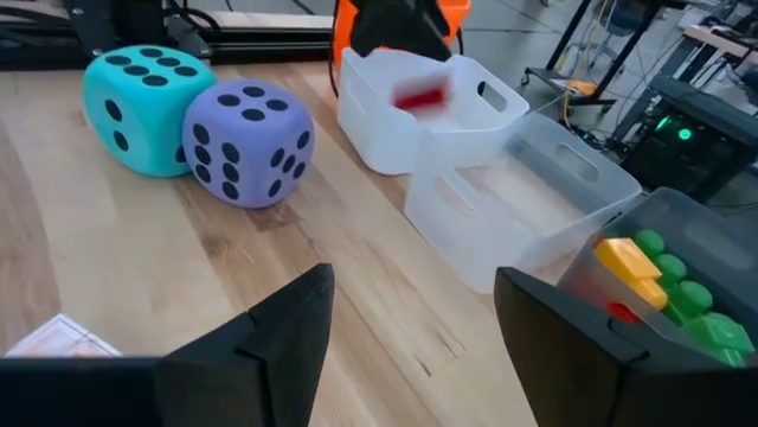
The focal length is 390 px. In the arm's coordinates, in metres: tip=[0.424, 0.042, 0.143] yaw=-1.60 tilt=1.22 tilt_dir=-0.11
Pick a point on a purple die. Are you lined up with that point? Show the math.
Purple die: pixel (249, 138)
Spot straight below the gripper: below the picture
Offset right in the picture ≈ -0.089 m
Offset up in the picture ≈ 0.175 m
Picture right, in the arm's axes = (cos(yaw), sin(yaw)) = (cos(-1.60), sin(-1.60)) = (-0.029, -1.000)
Picture up, in the arm's axes = (-sin(yaw), cos(yaw)) = (1.000, -0.029)
Move = offset right × picture right + offset up × picture up = -0.089 × (-0.029, -1.000) + 0.175 × (1.000, -0.029) = (0.178, 0.084) m
New position = tip + move = (0.424, 0.042) + (0.178, 0.084) = (0.602, 0.126) m
Distance to move = √(0.178² + 0.084²) = 0.197 m
Lined up (within 0.02 m)? 0.197 ≥ 0.02, so no
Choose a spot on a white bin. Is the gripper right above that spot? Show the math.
White bin: pixel (509, 202)
Spot straight below the gripper: below the picture
Offset right in the picture ≈ 0.176 m
Offset up in the picture ≈ 0.267 m
Picture right, in the arm's axes = (cos(yaw), sin(yaw)) = (cos(-1.60), sin(-1.60)) = (-0.029, -1.000)
Picture up, in the arm's axes = (-sin(yaw), cos(yaw)) = (1.000, -0.029)
Move = offset right × picture right + offset up × picture up = 0.176 × (-0.029, -1.000) + 0.267 × (1.000, -0.029) = (0.262, -0.184) m
New position = tip + move = (0.424, 0.042) + (0.262, -0.184) = (0.686, -0.142) m
Distance to move = √(0.262² + (-0.184)²) = 0.320 m
Lined up (within 0.02 m)? 0.320 ≥ 0.02, so no
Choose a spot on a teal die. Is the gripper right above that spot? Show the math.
Teal die: pixel (146, 81)
Spot straight below the gripper: below the picture
Offset right in the picture ≈ -0.173 m
Offset up in the picture ≈ 0.209 m
Picture right, in the arm's axes = (cos(yaw), sin(yaw)) = (cos(-1.60), sin(-1.60)) = (-0.029, -1.000)
Picture up, in the arm's axes = (-sin(yaw), cos(yaw)) = (1.000, -0.029)
Move = offset right × picture right + offset up × picture up = -0.173 × (-0.029, -1.000) + 0.209 × (1.000, -0.029) = (0.214, 0.167) m
New position = tip + move = (0.424, 0.042) + (0.214, 0.167) = (0.638, 0.209) m
Distance to move = √(0.214² + 0.167²) = 0.271 m
Lined up (within 0.02 m)? 0.271 ≥ 0.02, so no
